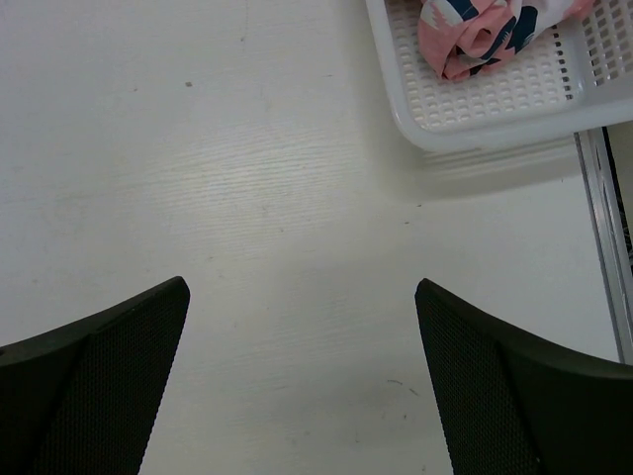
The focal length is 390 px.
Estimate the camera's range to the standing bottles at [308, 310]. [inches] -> can't see any standing bottles
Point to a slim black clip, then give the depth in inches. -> no slim black clip visible
